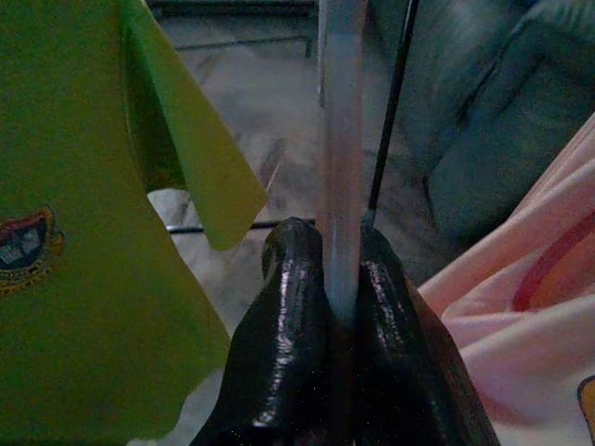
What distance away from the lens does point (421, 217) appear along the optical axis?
923 mm

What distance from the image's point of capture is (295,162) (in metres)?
0.972

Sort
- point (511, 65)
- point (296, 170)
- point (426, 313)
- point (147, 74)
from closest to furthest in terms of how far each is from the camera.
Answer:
1. point (426, 313)
2. point (147, 74)
3. point (511, 65)
4. point (296, 170)

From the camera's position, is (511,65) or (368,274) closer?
(368,274)

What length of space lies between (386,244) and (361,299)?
0.014 m

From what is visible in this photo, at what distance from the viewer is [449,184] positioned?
78.4 centimetres

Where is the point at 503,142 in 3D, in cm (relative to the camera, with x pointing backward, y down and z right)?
(-61.8, -12.6, 34.1)

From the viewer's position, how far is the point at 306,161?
0.975 m

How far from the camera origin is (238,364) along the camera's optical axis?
0.058 m

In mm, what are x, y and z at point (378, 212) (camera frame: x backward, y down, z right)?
(-918, -15, 199)

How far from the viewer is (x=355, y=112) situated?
0.206ft

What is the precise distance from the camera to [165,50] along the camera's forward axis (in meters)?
0.252

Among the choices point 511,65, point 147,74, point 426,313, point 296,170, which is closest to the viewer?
point 426,313

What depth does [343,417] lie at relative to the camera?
0.066m

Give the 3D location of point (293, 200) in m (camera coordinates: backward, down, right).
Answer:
(-0.920, -0.045, -0.010)

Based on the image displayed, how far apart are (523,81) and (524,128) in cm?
6.9

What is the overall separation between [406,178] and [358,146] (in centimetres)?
95.2

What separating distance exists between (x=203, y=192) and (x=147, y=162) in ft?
0.190

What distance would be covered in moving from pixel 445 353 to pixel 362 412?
0.70 inches

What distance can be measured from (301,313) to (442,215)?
0.842m

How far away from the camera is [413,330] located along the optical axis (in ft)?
0.196

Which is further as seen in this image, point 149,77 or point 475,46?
point 475,46

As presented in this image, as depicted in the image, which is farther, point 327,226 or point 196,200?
point 196,200
